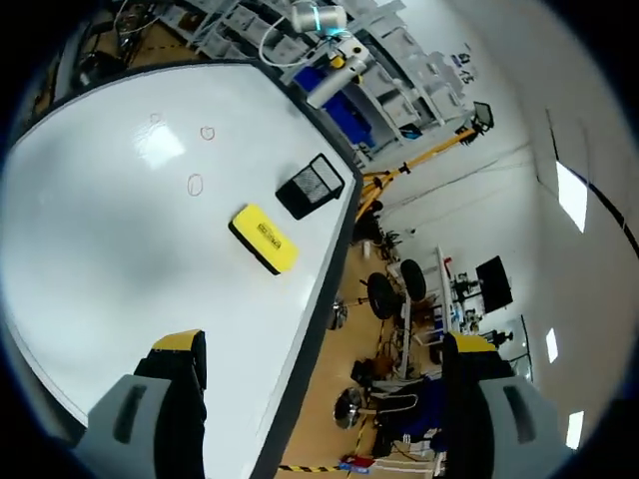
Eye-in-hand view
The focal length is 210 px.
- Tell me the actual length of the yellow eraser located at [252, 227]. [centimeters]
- 11.2 centimeters
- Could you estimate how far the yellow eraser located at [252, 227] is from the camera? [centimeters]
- 28.4 centimeters
